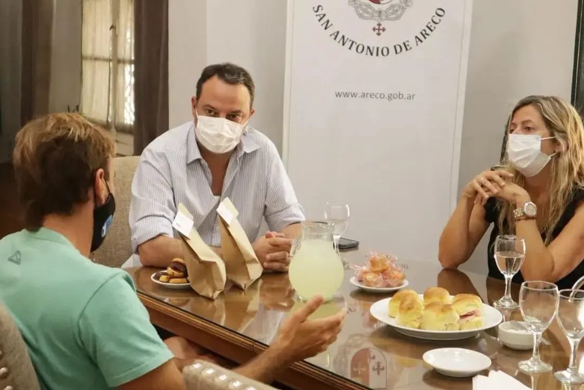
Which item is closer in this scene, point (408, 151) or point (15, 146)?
point (15, 146)

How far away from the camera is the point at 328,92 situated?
328 cm

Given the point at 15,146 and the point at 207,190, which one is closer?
the point at 15,146

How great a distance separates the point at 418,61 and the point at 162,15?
5.62 feet

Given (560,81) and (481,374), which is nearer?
(481,374)

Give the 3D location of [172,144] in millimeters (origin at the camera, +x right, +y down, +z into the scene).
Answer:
(-386, -163, 2456)

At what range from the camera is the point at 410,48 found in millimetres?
3154

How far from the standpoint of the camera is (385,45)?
3177mm

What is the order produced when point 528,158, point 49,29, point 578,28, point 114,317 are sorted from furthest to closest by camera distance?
point 49,29
point 578,28
point 528,158
point 114,317

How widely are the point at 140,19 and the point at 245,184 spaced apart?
2251mm

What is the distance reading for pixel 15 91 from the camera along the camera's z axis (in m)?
7.76

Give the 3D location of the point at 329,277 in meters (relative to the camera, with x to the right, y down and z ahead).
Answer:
(0.09, 0.19, 1.78)

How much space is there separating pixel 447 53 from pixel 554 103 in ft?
3.00

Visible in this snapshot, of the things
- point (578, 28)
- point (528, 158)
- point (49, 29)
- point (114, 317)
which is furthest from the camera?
point (49, 29)

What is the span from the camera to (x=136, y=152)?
15.2 ft

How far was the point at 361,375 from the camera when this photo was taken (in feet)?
4.53

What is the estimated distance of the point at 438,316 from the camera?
156cm

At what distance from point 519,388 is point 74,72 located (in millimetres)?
5991

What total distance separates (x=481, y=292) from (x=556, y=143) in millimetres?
596

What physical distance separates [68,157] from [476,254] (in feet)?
8.27

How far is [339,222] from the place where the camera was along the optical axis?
2.09 meters

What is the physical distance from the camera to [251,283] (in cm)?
195

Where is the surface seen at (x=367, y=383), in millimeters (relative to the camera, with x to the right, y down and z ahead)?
(132, 331, 1345)
